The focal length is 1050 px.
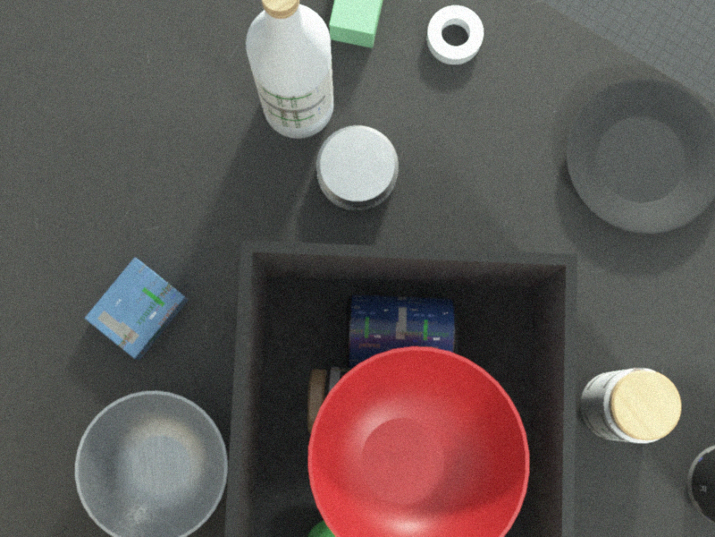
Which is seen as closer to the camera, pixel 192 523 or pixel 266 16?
pixel 266 16

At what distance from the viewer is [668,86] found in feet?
3.631

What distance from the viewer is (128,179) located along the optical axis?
1.112 m

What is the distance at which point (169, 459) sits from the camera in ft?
3.506

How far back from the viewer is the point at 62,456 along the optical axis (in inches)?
42.22

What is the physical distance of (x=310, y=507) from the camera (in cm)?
106.4

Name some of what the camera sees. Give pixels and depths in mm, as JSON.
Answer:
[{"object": "box", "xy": [136, 309], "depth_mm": 1066}, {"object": "bottle", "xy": [291, 67], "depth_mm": 916}, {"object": "plate", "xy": [643, 156], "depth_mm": 1115}]

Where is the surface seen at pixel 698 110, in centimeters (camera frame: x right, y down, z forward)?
(36.1, -16.7, 110.5)

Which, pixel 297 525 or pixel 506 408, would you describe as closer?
pixel 506 408

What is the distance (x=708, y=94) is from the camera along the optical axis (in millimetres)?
1832

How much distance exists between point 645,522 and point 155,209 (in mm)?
603

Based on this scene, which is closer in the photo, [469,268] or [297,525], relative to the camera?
[469,268]

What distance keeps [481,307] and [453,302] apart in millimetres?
65

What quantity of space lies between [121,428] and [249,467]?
0.509 ft

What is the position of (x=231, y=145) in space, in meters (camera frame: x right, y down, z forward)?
(-0.134, -0.131, 1.118)

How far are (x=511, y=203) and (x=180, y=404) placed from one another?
40.3cm

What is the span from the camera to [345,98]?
1.126 meters

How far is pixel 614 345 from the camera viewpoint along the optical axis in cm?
109.1
